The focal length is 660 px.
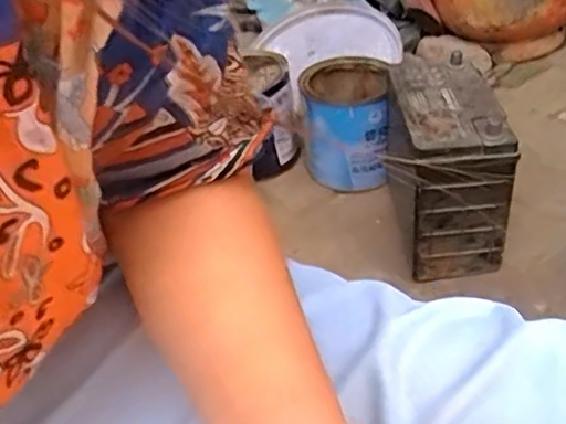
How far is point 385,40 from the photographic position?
128.8 centimetres

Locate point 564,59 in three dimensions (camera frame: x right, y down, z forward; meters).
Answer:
(0.625, -0.342, 1.397)

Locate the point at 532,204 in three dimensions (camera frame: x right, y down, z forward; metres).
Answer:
(0.383, -0.011, 0.974)

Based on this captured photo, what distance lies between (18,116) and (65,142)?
23 millimetres

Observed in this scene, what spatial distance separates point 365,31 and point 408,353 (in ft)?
3.550

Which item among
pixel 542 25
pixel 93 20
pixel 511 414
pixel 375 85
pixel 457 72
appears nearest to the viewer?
pixel 93 20

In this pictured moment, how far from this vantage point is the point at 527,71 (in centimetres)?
135.2

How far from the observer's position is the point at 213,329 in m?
0.312

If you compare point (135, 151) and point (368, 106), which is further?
point (368, 106)

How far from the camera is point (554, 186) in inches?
39.19

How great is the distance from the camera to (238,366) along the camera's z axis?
29.4 centimetres

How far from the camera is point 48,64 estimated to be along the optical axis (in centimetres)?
26.0

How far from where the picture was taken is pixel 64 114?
0.850ft

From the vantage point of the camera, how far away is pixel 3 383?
309mm

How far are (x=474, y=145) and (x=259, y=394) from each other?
55.4 cm

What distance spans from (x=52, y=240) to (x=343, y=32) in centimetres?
116.0

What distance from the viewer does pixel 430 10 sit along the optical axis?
4.611 feet

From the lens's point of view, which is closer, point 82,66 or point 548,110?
point 82,66

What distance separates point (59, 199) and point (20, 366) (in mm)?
84

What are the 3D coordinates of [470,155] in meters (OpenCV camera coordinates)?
(0.219, -0.067, 0.753)

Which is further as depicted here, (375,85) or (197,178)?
(375,85)

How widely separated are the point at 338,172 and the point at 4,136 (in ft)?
2.682

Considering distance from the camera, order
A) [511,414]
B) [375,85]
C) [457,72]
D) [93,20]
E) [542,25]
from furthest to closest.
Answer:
[542,25]
[375,85]
[457,72]
[511,414]
[93,20]
